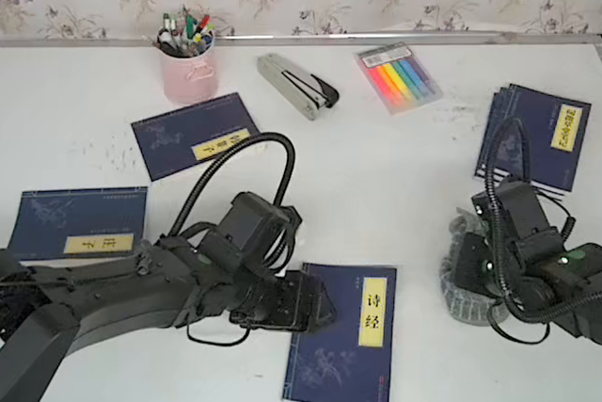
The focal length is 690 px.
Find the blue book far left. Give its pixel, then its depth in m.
(58, 225), 0.984 m
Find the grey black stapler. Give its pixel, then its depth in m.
(308, 100), 1.119 m
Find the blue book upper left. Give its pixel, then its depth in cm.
(175, 141), 108.6 cm
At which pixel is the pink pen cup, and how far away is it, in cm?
(189, 83), 108.1 cm
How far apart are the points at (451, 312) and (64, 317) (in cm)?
57.8
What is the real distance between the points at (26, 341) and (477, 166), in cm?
77.4
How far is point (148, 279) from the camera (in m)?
0.593
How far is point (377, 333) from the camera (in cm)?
87.4
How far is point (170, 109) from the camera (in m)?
1.133
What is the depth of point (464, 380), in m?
0.860
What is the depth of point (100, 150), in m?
1.086
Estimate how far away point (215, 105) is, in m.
1.139
